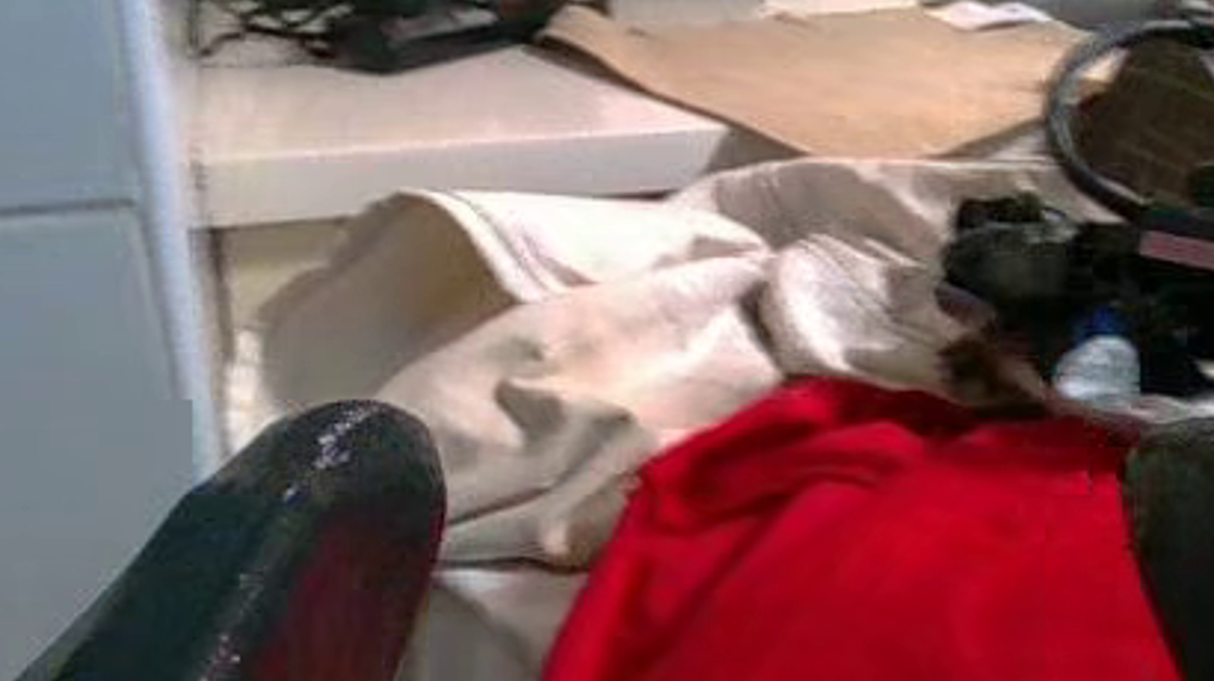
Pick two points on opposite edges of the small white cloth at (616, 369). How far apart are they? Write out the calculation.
Real size ≈ 23.4 cm
Edge pixels: (233, 402), (949, 341)
Size in pixels = sqrt((949 - 233)^2 + (402 - 341)^2) = 719 px
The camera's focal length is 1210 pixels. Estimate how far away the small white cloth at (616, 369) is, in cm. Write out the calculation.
Distance from the camera = focal length * real size / size in pixels = 1210 * 23.4 / 719 = 39.4 cm
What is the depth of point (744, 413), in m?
0.336
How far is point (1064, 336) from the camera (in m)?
0.355
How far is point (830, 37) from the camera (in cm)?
85.2
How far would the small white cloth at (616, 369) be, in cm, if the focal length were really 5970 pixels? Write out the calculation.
Distance from the camera = focal length * real size / size in pixels = 5970 * 23.4 / 719 = 194.3 cm
